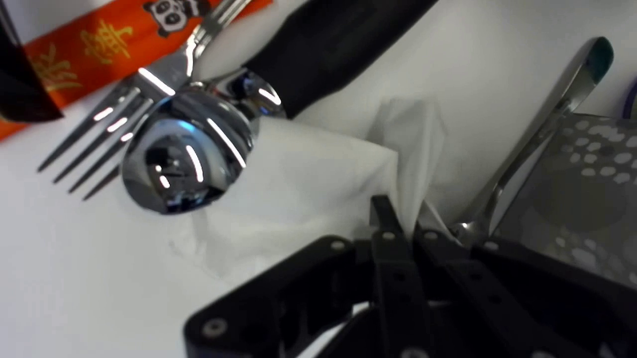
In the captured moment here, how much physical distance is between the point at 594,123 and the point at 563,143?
1.8 centimetres

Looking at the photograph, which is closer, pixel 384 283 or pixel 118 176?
pixel 384 283

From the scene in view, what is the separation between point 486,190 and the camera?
20.9 centimetres

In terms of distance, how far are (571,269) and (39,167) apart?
7.92 inches

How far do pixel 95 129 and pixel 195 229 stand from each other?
0.060 m

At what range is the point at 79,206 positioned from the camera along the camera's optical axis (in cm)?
16.3

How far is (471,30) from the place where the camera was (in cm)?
18.4

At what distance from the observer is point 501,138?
0.204m

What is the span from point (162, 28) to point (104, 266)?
11.2cm

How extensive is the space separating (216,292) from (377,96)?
12.8 cm

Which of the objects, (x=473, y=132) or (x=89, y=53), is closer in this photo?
(x=89, y=53)

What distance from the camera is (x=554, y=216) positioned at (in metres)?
0.186

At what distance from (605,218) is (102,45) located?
0.741 feet

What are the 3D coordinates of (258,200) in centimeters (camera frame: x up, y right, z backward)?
(-0.9, -2.8, -16.1)

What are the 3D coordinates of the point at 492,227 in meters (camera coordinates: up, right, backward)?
(-0.027, 0.097, -0.209)

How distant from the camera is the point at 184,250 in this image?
6.93 inches

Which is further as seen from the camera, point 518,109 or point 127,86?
point 518,109

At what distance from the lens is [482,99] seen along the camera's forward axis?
19.6cm

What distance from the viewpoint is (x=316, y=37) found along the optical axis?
0.142 meters

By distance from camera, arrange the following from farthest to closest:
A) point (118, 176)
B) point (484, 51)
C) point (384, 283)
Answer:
point (484, 51), point (118, 176), point (384, 283)

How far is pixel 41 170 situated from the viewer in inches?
6.11

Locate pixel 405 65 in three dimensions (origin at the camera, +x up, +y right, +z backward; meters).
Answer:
(0.057, 0.041, -0.181)

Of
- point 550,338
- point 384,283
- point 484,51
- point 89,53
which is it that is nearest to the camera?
point 550,338
